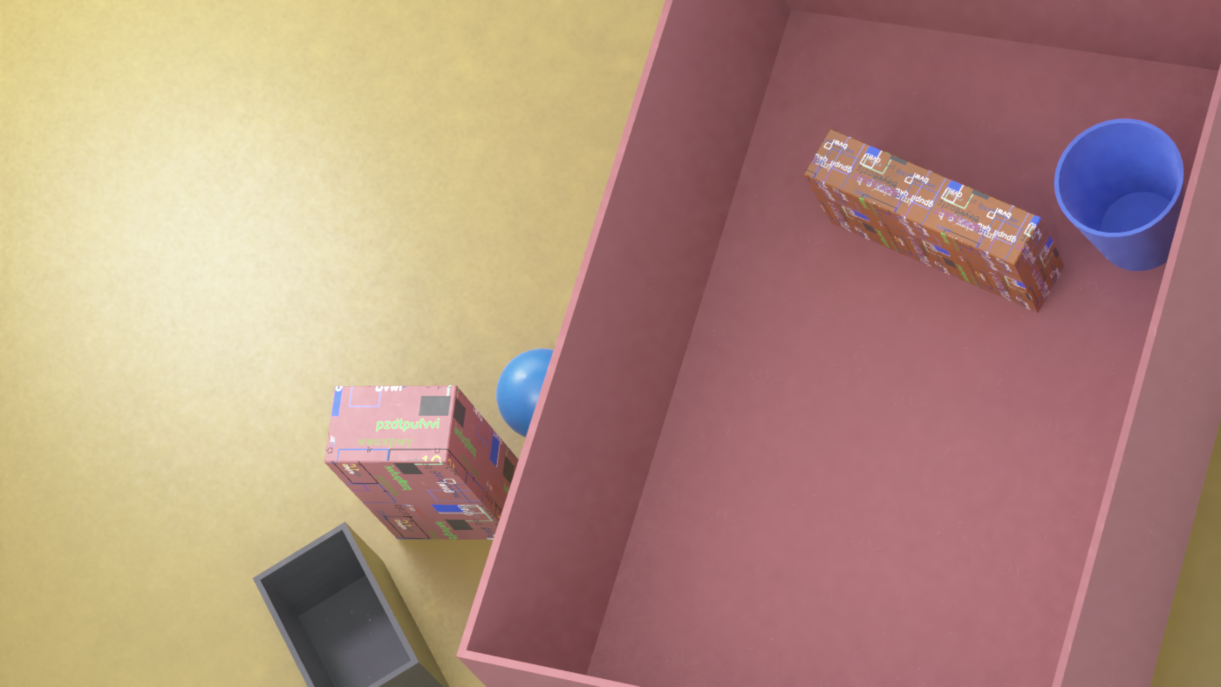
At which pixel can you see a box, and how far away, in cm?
(935, 220), 294.1 cm

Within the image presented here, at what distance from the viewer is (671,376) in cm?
303.5

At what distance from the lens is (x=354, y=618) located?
3046mm

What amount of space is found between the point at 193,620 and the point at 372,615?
0.464ft

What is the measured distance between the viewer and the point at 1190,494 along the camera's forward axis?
287.4 centimetres

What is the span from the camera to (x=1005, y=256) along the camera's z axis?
114.74 inches

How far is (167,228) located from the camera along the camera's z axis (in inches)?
127.02

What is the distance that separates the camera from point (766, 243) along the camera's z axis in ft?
10.071

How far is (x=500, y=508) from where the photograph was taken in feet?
9.866

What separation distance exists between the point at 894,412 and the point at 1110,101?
0.278 m

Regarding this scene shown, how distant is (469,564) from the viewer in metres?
3.040

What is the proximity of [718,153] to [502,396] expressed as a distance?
0.775 feet

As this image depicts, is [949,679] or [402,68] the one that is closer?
[949,679]

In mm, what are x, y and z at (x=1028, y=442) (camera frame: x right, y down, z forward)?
(293, 69, 2949)

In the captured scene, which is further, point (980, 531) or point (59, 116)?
point (59, 116)

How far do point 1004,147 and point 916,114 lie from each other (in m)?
0.074

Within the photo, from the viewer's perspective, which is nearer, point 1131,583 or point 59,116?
point 1131,583

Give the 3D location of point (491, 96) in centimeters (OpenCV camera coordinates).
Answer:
(-9.0, -18.7, 318.9)
